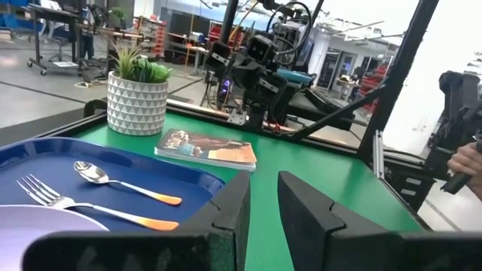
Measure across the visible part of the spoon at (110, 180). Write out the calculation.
Actual size ≈ 19.9 cm
Opposite edges: (73, 166), (174, 205)
Size in the image = sqrt((174 - 73)^2 + (205 - 166)^2) = 108 px
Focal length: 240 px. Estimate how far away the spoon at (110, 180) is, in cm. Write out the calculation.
Distance from the camera = focal length * actual size / size in the image = 240 * 19.9 / 108 = 44.2 cm
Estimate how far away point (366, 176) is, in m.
0.91
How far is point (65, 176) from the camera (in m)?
0.46
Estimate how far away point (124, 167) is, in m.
0.54
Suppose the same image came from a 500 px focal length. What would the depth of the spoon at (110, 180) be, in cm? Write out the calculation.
Distance from the camera = focal length * actual size / size in the image = 500 * 19.9 / 108 = 92.1 cm
